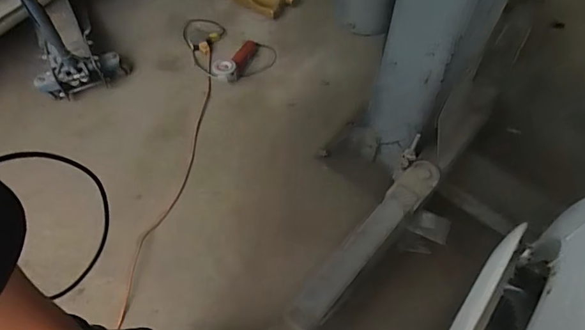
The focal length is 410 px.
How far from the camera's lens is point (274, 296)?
1.305m

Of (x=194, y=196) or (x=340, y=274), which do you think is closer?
(x=340, y=274)

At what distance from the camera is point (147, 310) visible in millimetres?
1245

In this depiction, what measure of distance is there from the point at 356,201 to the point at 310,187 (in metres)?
0.207

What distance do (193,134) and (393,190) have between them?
28.80 inches

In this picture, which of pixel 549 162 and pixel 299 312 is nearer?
pixel 299 312

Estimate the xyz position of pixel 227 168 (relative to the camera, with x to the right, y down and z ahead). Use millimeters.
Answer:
(-255, 14, 1607)

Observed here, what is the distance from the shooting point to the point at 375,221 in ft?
3.823

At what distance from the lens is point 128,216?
1.397 metres

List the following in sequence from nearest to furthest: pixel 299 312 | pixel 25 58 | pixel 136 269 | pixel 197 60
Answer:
1. pixel 299 312
2. pixel 136 269
3. pixel 25 58
4. pixel 197 60

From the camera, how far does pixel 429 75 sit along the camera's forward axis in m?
1.071

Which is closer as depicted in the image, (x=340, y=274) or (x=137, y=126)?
(x=340, y=274)

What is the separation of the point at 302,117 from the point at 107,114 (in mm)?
749

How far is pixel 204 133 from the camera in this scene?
164.8 centimetres

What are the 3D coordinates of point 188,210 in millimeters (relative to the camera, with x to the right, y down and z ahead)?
(-381, 168, 1511)

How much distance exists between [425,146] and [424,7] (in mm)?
428

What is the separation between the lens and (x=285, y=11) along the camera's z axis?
6.922 ft

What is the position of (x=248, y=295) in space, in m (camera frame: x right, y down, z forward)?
(-0.141, 0.415, 1.308)

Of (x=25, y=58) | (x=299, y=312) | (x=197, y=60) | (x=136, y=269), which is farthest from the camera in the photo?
(x=197, y=60)

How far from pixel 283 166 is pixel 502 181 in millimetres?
762

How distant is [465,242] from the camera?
4.403ft

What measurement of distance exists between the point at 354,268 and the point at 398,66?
1.896 ft

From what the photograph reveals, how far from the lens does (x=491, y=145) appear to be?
4.833 feet
